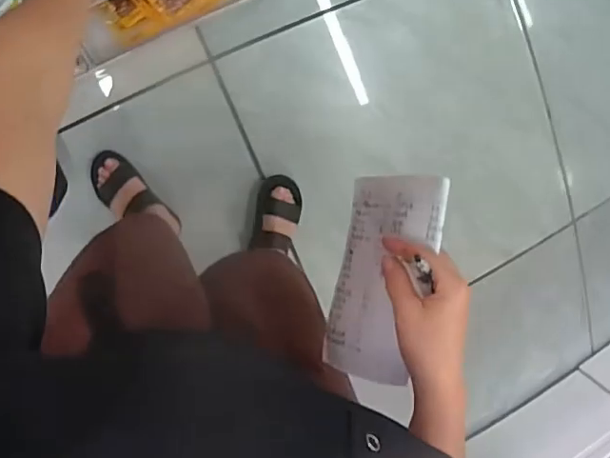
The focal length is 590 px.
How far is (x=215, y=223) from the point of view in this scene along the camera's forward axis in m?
1.273

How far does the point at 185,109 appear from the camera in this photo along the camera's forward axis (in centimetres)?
120.6

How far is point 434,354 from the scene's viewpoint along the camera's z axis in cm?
46.9

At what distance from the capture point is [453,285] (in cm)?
48.0

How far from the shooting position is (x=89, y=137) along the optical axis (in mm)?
1164

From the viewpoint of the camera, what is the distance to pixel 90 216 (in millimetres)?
1136

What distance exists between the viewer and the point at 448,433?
46.4 centimetres

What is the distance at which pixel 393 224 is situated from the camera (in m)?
0.535
